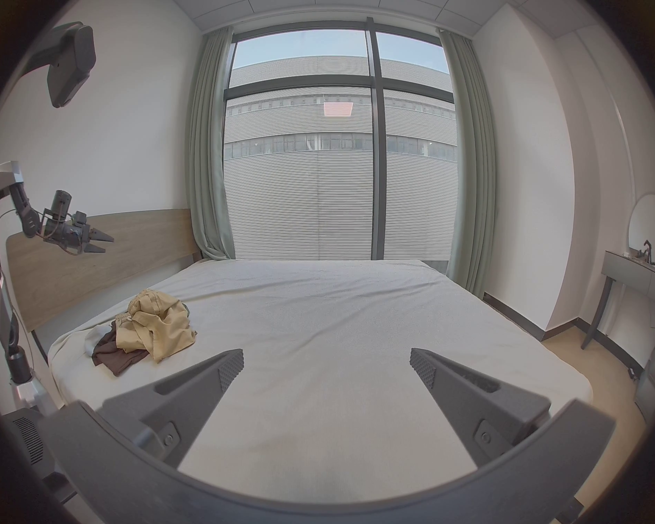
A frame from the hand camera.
**Question:** For this photo, is point [237, 216] or point [305, 353] closer to the camera?
**Answer:** Point [305, 353]

**Question:** For this photo, is point [307, 284] or point [252, 130] closer to the camera?
**Answer:** Point [307, 284]

**Question:** For this photo, is point [346, 275] or point [367, 144] closer to the camera?
**Answer:** Point [346, 275]

**Question:** How far apart, point to point, are point [252, 130] and point [237, 216]? A rough figure will do. Don't use digits.
**Answer:** Eighty centimetres

**Question:** I need to know if point [472, 269] is closer than 200 centimetres to the camera.
**Answer:** Yes

